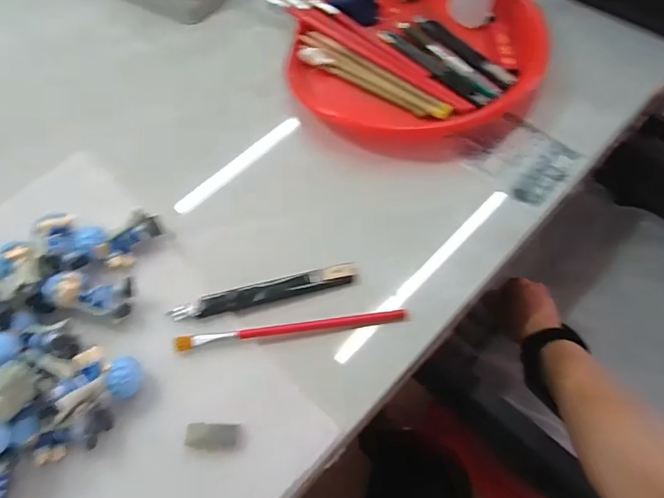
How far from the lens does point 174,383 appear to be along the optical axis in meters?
0.349

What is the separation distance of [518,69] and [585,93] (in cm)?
6.8

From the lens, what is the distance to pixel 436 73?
47.0cm

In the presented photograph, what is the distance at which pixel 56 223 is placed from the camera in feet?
1.267

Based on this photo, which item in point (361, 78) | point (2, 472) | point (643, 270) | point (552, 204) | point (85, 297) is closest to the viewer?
point (2, 472)

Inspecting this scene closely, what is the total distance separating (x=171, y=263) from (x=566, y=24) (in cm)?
45.8

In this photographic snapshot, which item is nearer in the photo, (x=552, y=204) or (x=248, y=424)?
(x=248, y=424)

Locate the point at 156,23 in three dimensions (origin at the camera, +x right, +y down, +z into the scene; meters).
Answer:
(-0.193, -0.248, 0.551)

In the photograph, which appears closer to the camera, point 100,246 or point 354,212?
point 100,246

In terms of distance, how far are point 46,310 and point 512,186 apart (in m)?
0.382

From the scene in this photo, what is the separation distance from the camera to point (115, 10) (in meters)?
0.562

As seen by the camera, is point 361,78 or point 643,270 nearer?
point 361,78

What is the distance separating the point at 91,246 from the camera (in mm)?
385

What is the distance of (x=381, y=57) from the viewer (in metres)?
0.485

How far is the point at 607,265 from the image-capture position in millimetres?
631

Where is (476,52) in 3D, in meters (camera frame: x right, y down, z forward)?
(0.142, -0.192, 0.479)

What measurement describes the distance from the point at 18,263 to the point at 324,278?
0.227 metres

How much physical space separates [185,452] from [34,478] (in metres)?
0.098

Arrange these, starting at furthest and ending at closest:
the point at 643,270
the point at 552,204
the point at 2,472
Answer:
the point at 643,270, the point at 552,204, the point at 2,472

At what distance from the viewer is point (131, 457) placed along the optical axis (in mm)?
330

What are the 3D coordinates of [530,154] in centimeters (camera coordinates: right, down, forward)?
(17.6, -8.3, 43.2)

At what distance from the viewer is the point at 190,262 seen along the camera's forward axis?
15.79 inches
